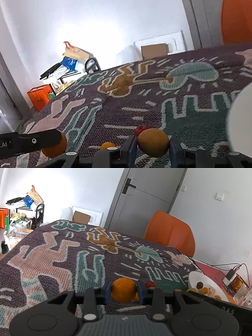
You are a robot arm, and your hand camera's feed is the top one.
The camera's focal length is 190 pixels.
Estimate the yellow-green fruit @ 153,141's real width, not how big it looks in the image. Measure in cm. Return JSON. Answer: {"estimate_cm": 2.0}
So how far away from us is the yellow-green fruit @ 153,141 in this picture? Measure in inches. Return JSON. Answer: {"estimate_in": 4.7}
